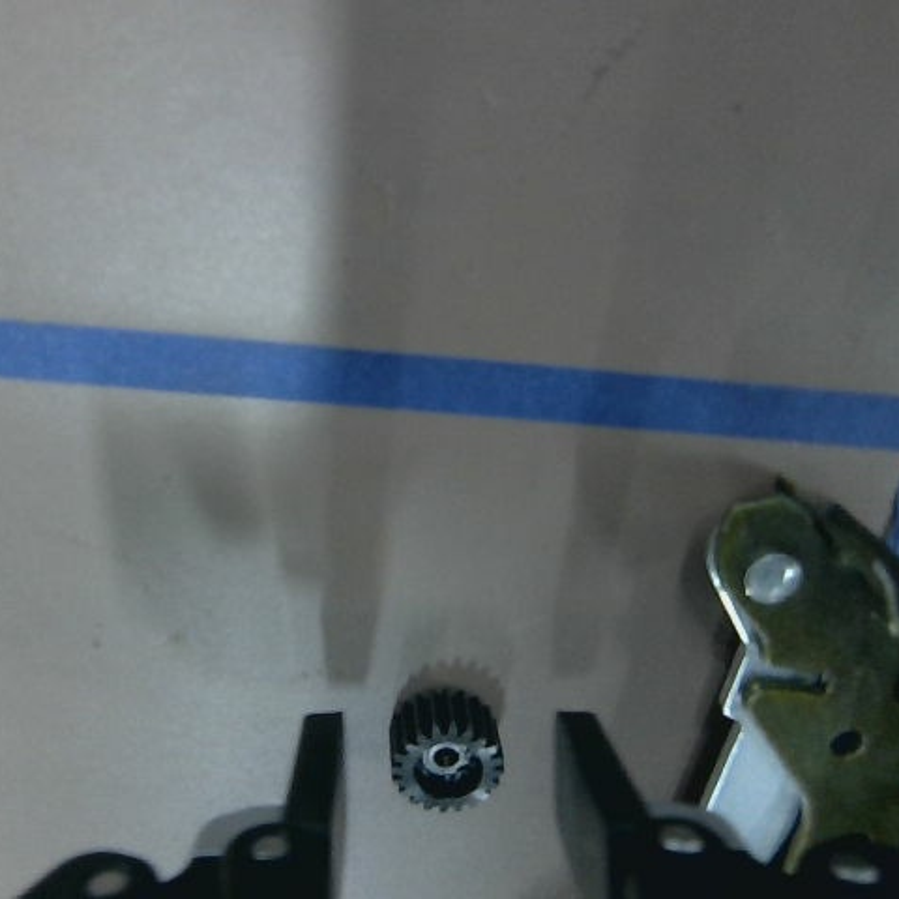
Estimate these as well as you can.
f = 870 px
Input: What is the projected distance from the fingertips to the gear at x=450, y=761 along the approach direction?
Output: 0.9 cm more.
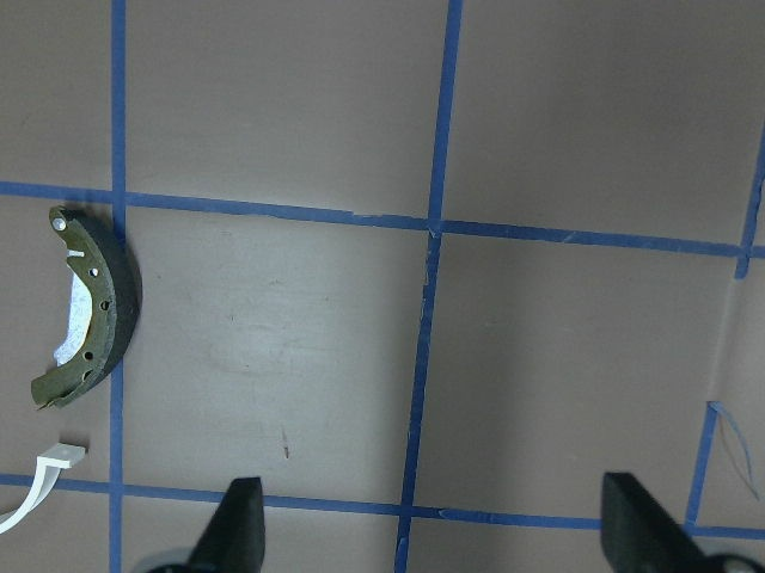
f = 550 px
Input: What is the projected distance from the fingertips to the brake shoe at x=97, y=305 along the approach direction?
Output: 25.4 cm more.
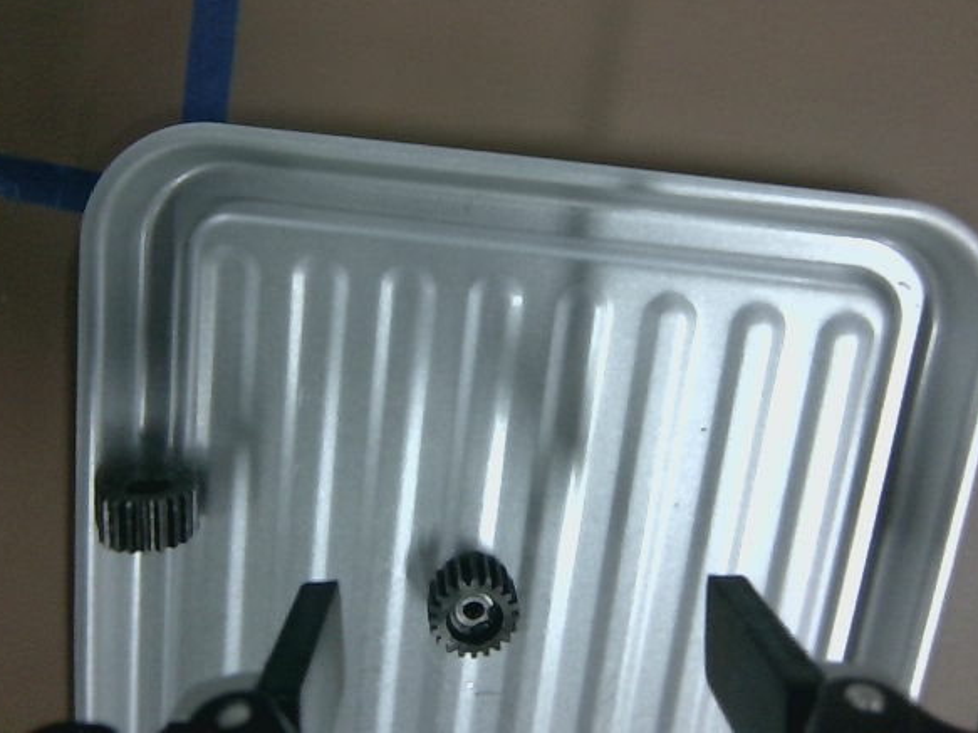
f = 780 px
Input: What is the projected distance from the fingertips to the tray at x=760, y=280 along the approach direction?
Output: 2.7 cm more.
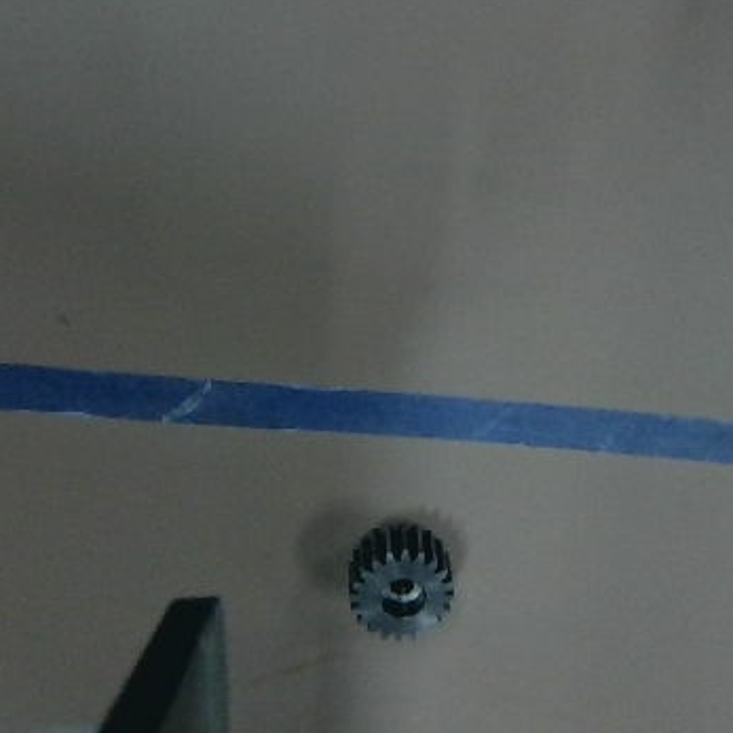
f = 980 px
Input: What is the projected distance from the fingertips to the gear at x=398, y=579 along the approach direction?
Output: 4.2 cm more.
